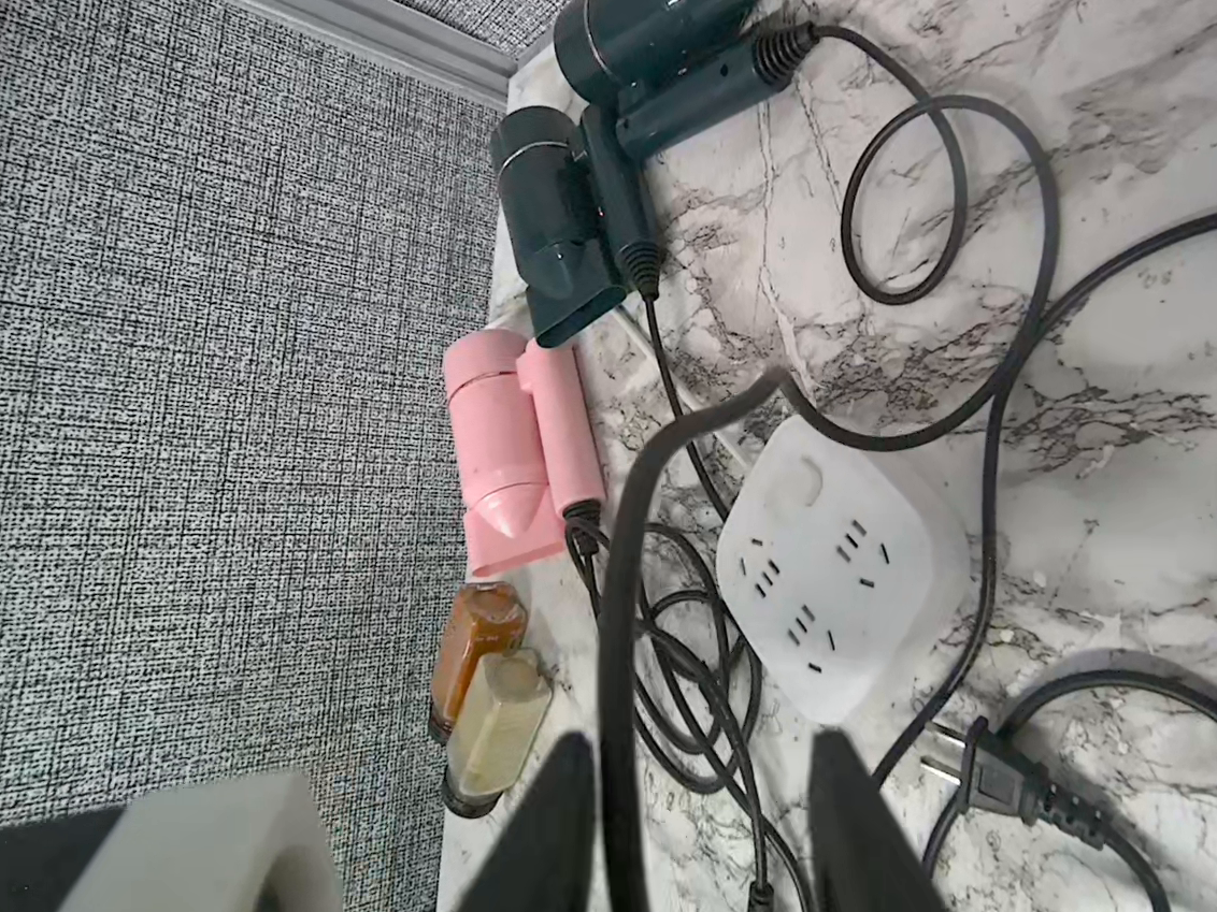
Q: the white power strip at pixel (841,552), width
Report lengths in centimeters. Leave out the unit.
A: 10.3
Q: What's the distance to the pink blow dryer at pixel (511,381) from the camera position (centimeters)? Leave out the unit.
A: 51.1
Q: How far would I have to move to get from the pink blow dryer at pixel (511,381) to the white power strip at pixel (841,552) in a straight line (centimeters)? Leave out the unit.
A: 29.7
